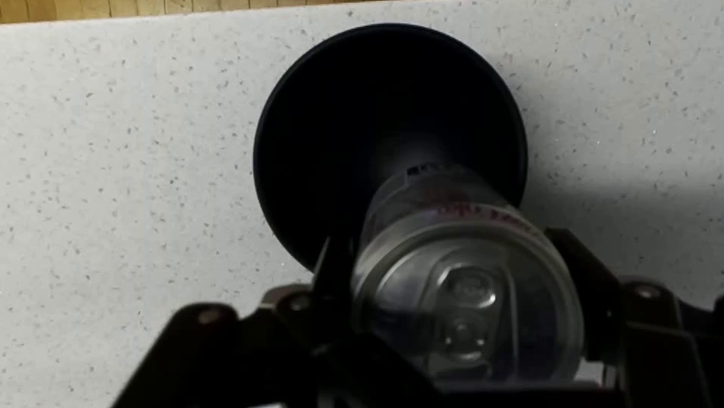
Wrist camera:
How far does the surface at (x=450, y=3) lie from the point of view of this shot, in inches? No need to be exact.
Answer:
Approximately 12 in
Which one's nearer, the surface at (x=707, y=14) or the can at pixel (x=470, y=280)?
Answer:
The can at pixel (x=470, y=280)
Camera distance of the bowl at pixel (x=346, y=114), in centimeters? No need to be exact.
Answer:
Approximately 28 cm
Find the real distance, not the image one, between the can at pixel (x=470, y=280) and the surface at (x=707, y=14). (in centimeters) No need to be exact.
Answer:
Approximately 24 cm
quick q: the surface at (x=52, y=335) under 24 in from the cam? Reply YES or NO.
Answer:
YES
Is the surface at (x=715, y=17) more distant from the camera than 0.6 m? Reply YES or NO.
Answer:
NO
